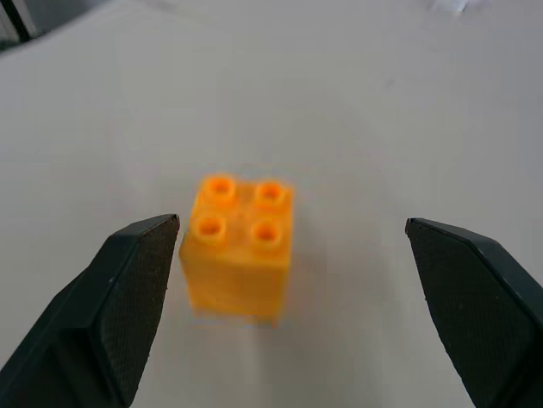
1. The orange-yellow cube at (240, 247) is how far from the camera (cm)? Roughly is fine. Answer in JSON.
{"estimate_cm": 10}
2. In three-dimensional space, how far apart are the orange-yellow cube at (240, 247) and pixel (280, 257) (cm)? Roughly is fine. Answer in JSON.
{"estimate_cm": 1}
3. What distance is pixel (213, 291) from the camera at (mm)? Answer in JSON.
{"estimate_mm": 106}
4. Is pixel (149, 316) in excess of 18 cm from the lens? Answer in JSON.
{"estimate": false}
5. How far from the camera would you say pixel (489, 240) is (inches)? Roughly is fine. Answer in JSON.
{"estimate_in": 3}
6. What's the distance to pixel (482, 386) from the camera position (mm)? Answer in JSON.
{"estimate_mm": 66}
